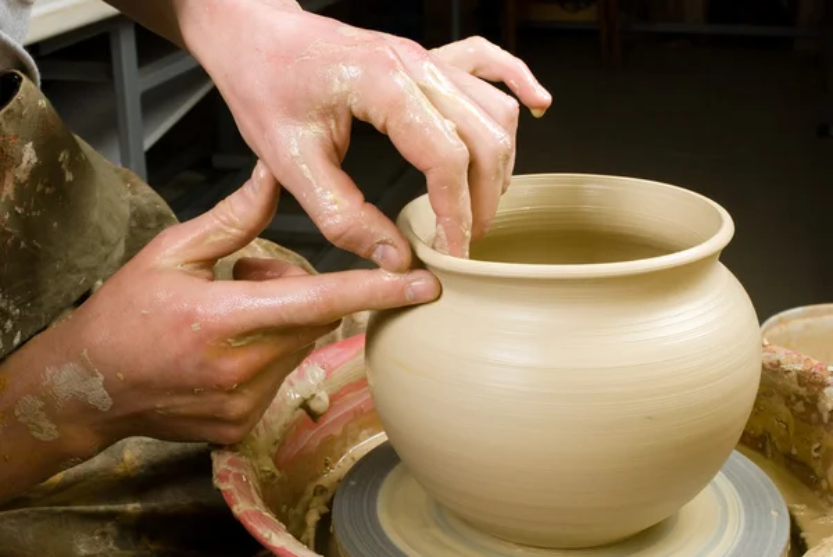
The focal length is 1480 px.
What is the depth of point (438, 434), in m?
0.675
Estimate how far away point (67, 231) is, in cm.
84.3
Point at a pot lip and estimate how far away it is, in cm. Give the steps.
Position in the image: (572, 270)
Edges: (411, 247), (733, 234)
Size in pixels = sqrt((733 - 411)^2 + (247 - 234)^2) = 322 px
True size: about 14.4 cm
Depth = focal length * true size / size in pixels = 1480 * 14.4 / 322 = 66.2 cm
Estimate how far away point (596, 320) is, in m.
0.654
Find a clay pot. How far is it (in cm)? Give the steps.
Position in the image: (572, 361)
Edges: (414, 475), (733, 231)
Size in pixels = sqrt((733 - 414)^2 + (475 - 231)^2) = 402 px
True size: about 18.1 cm
Depth = focal length * true size / size in pixels = 1480 * 18.1 / 402 = 66.6 cm
